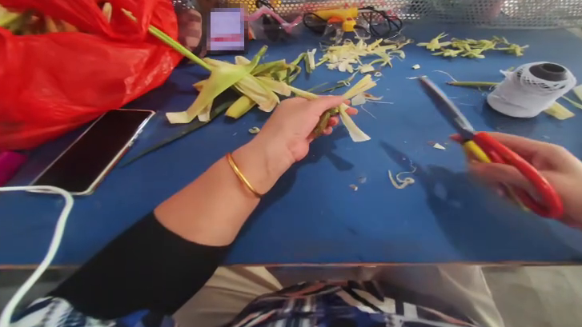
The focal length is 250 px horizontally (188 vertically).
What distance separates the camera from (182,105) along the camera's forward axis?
1.445 feet

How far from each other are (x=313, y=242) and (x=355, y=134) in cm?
15.6

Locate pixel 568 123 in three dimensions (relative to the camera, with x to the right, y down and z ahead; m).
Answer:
(0.398, -0.070, 0.311)

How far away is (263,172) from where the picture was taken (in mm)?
253

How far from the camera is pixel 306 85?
1.363ft

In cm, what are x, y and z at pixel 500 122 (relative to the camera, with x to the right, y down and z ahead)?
(31.0, -7.6, 33.4)

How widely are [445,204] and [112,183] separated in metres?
0.40

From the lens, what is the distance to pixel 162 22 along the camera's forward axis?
1.201ft

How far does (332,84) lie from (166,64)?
25.7 centimetres

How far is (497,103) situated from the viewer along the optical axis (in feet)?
1.05

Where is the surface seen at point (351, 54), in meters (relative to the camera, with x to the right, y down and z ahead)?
(0.116, -0.277, 0.437)

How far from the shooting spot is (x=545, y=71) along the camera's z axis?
0.834 ft

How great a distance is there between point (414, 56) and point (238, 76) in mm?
339

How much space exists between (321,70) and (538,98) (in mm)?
330

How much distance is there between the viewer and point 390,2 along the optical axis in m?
0.46

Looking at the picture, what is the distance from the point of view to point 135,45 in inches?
13.79

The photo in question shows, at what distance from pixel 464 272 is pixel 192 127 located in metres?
0.46

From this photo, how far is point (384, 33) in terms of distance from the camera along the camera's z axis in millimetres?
476
